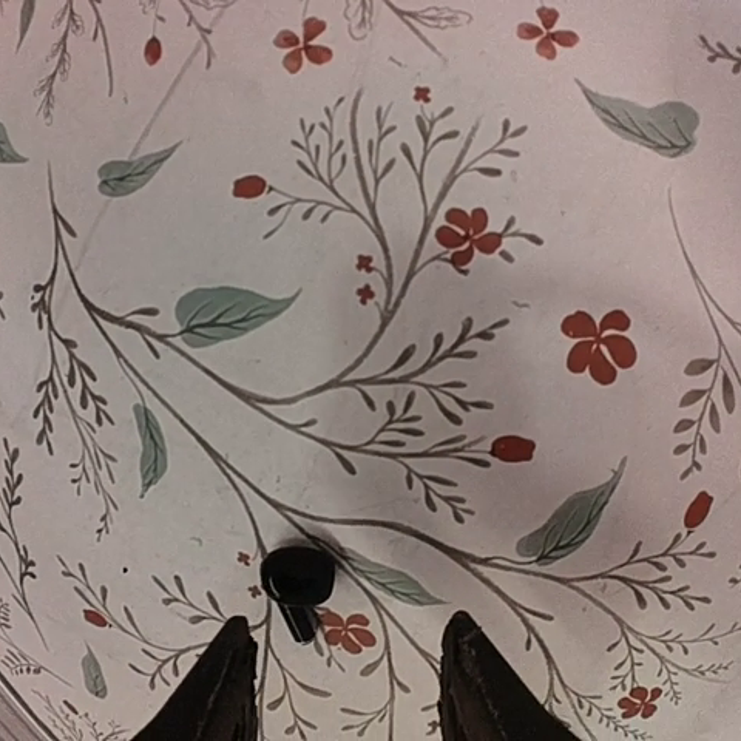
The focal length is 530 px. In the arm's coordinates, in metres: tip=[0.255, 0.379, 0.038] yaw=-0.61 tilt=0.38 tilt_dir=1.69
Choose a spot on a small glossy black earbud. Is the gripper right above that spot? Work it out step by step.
Small glossy black earbud: pixel (298, 571)
Spot straight below the gripper: (378, 561)
Gap right in the picture ≈ -0.019 m
Gap up in the picture ≈ -0.002 m
Picture right, in the arm's axes = (cos(yaw), sin(yaw)) = (cos(-0.61), sin(-0.61)) = (0.820, -0.573)
Picture up, in the arm's axes = (-sin(yaw), cos(yaw)) = (0.573, 0.820)
Move = gap right · picture right + gap up · picture up = -0.019 · (0.820, -0.573) + (-0.002) · (0.573, 0.820) = (-0.017, 0.009) m
New position = tip + move = (0.255, 0.379) + (-0.017, 0.009) = (0.238, 0.388) m
Distance to move = √((-0.017)² + 0.009²) = 0.019 m
Lined up (within 0.02 m)? 0.019 < 0.02, so yes
